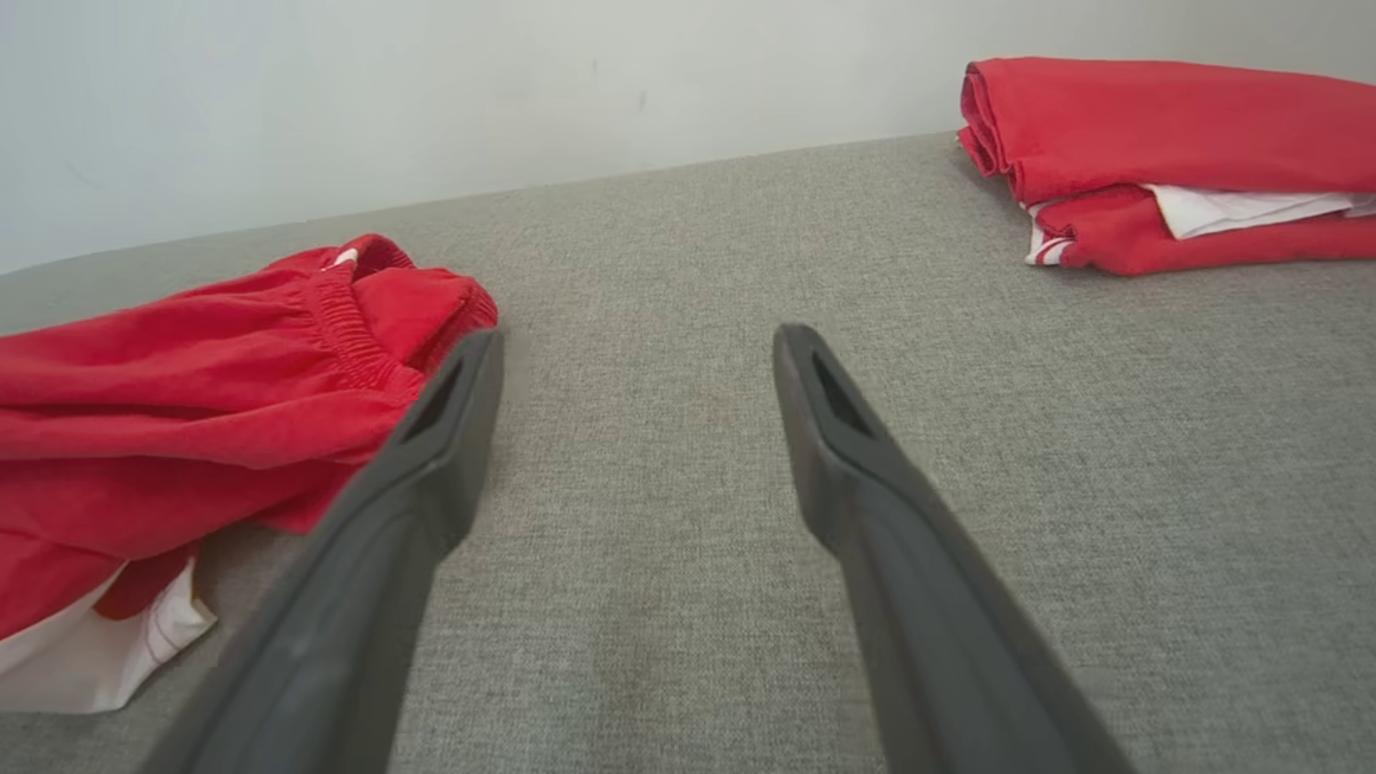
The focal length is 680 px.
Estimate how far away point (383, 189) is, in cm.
61.3
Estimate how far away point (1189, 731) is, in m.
0.135
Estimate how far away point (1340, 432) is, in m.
0.178
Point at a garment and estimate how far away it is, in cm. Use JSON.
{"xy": [85, 439], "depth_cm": 17.6}
